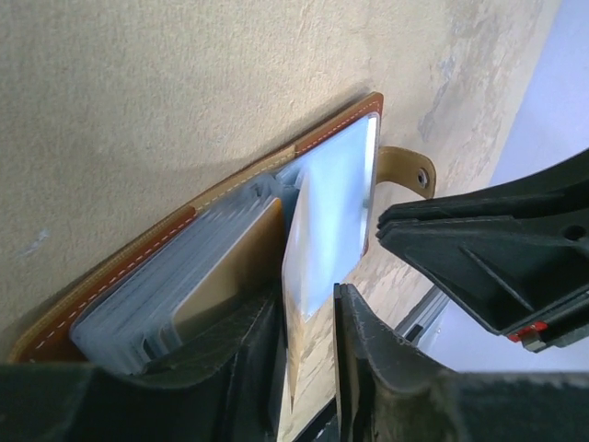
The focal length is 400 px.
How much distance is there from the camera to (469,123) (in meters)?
0.348

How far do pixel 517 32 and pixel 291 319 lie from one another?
36.0 cm

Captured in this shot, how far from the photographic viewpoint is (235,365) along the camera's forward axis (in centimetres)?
7.6

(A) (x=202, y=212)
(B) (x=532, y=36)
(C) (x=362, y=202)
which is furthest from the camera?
(B) (x=532, y=36)

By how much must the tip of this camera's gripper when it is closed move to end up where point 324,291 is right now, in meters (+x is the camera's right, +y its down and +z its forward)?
(0.010, 0.011, 0.056)

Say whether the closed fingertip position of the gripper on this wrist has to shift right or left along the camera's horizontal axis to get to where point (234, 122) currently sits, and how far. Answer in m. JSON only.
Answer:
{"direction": "left", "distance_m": 0.025}

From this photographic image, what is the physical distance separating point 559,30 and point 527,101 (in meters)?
0.097

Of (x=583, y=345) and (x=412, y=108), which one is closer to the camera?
(x=412, y=108)

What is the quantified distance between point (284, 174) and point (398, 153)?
94 millimetres

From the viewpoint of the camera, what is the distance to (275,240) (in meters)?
0.142

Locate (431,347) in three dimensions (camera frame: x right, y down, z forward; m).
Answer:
(0.270, 0.250, 0.754)

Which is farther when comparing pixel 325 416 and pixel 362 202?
pixel 325 416

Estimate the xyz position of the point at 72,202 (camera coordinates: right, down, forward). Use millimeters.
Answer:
(-52, -4, 97)

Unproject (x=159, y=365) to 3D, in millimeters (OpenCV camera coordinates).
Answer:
(-25, 27, 76)

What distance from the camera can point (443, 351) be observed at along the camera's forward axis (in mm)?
748

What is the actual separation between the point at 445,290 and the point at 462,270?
0.013 meters

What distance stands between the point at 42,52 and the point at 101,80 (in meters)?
0.012

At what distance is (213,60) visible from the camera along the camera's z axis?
11.1cm

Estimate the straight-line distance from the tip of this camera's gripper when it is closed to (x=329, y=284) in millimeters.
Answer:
61

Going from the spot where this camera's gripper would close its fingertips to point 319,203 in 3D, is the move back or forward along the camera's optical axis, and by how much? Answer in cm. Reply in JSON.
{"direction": "forward", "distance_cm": 2.4}

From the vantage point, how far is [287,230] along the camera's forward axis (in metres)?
0.147

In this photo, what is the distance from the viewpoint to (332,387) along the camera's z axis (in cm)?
34.4

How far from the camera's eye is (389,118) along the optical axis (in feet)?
0.696

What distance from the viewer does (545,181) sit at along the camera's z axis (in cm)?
17.8

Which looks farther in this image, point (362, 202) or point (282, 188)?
point (362, 202)

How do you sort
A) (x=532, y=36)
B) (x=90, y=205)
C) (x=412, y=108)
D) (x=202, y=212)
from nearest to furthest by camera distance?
(x=90, y=205) < (x=202, y=212) < (x=412, y=108) < (x=532, y=36)

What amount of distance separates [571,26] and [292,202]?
1.875 ft
